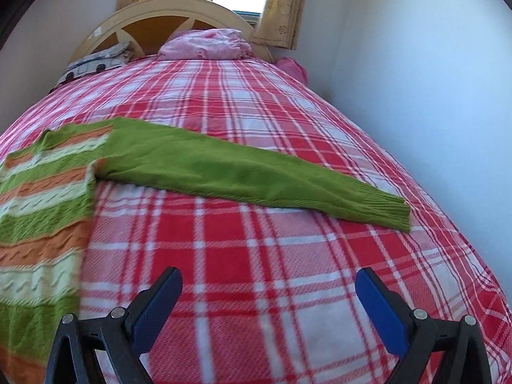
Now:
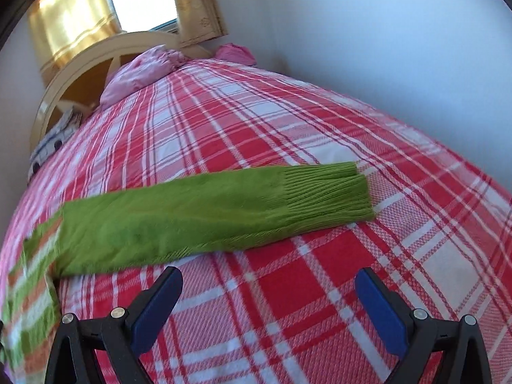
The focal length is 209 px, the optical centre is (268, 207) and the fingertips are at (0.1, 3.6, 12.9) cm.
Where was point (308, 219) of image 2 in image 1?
[378, 216]
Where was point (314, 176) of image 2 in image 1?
[379, 194]
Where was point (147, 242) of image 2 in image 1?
[253, 185]
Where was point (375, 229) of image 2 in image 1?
[408, 238]
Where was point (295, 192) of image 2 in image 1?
[368, 198]
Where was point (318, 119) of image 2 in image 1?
[374, 161]
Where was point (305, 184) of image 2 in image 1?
[374, 196]
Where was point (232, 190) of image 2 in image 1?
[324, 179]
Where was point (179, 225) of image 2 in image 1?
[299, 183]
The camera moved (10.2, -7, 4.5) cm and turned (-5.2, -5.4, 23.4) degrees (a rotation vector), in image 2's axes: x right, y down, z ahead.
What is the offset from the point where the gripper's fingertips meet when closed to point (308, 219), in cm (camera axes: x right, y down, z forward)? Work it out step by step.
Match in image 1: (378, 216)
Lens distortion: too large to triangulate
Estimated depth ≈ 15.1 cm
Right of the camera = (x - centre x) × depth / focal length = (308 - 268) × 15.1 / 209 = 2.9 cm
Down from the camera = (y - centre y) × depth / focal length = (219 - 207) × 15.1 / 209 = 0.9 cm
Offset = (right, down, depth) - fingertips = (2.9, 0.9, 15.1) - (0.1, 3.6, 12.9) = (2.8, -2.7, 2.2) cm
Between the fingers? no
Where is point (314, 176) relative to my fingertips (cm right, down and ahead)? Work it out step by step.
Match in image 1: (379, 194)
Lens distortion: too large to triangulate
Estimated depth ≈ 18.0 cm
Right of the camera = (x - centre x) × depth / focal length = (314 - 268) × 18.0 / 209 = 4.0 cm
Down from the camera = (y - centre y) × depth / focal length = (176 - 207) × 18.0 / 209 = -2.7 cm
Offset = (right, down, depth) - fingertips = (4.0, -2.7, 18.0) - (0.1, 3.6, 12.9) = (3.9, -6.3, 5.1) cm
Between the fingers? no
